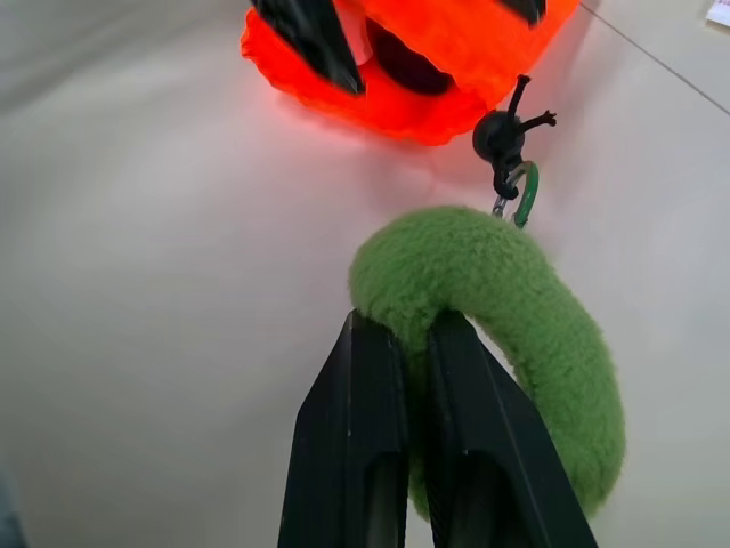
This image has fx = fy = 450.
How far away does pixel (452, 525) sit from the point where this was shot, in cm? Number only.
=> 6.6
